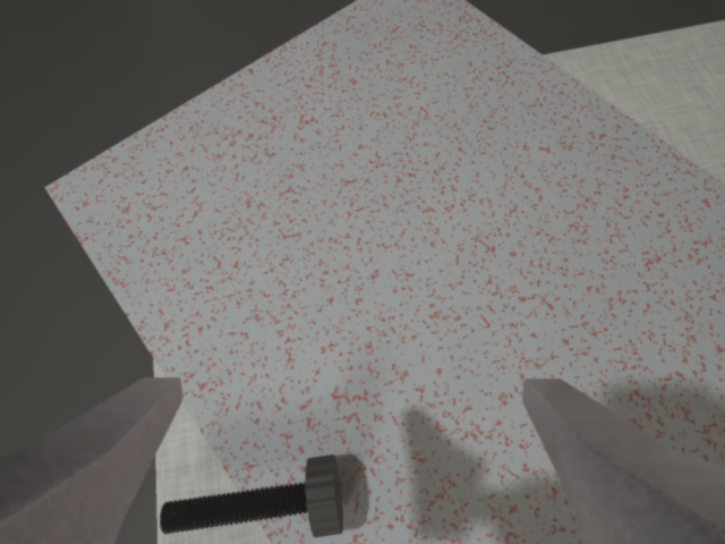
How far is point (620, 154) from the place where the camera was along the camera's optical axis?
27.0cm

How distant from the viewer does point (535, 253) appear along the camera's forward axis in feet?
0.813

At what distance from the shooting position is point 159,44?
4.646 feet

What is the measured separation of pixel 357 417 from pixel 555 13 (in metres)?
1.520

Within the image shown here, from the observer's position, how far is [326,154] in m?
0.280

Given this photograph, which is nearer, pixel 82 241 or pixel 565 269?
pixel 565 269

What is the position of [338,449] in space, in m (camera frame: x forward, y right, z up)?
(0.214, -0.011, -0.077)

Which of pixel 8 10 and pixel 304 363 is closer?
pixel 304 363

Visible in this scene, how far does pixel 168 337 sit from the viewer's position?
0.239 metres

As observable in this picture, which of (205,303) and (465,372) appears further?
(205,303)

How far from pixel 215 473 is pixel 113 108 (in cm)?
137.2

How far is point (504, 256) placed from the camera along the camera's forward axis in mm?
248

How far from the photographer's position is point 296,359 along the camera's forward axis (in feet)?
0.759

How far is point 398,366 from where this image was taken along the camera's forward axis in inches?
8.96

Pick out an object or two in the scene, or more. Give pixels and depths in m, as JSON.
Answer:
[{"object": "bolt", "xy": [266, 503], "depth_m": 0.189}]

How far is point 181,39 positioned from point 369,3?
130.9 centimetres

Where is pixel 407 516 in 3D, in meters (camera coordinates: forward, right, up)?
(0.202, 0.018, -0.101)

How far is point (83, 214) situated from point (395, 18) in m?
0.229
